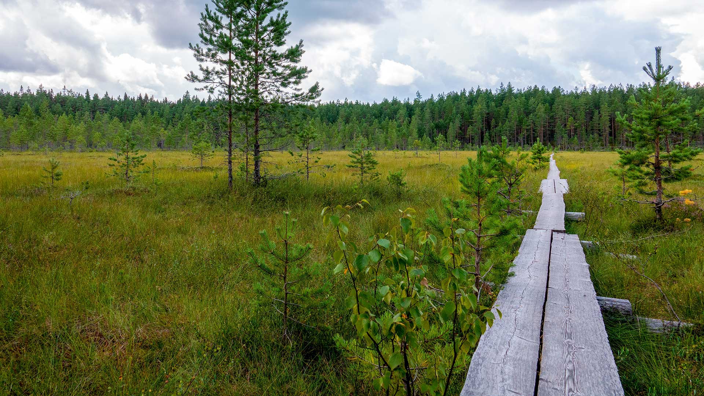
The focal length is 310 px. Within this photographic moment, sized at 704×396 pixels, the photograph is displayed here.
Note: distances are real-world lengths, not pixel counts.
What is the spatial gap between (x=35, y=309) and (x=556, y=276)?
4891 mm

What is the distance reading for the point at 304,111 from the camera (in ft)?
33.3

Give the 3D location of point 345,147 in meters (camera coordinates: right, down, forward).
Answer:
(-1.56, -11.60, 71.31)

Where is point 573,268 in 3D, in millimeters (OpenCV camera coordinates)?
(2347, 744, 3283)

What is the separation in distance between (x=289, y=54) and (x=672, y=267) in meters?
9.20

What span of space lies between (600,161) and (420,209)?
22345mm

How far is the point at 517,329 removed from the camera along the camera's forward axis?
7.06ft

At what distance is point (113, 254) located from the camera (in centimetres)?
422

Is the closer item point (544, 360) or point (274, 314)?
point (544, 360)

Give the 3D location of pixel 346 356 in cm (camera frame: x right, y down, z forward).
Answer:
(-4, 105, 204)

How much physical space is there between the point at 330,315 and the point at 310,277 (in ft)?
1.48

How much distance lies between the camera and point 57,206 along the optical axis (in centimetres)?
636

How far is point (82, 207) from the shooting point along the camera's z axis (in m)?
6.38

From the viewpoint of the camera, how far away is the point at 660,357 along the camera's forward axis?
7.40 feet

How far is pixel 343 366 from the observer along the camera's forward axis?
2.27 metres

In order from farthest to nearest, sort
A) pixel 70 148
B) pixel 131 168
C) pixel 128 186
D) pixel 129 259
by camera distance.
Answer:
1. pixel 70 148
2. pixel 131 168
3. pixel 128 186
4. pixel 129 259

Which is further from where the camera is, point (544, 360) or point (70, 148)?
point (70, 148)

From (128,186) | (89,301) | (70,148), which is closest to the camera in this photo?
(89,301)

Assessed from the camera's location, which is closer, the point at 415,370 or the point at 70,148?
the point at 415,370

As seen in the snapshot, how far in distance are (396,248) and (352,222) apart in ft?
16.4

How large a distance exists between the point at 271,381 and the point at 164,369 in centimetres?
74

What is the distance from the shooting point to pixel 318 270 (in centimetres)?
261

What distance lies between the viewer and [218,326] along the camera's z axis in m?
2.59
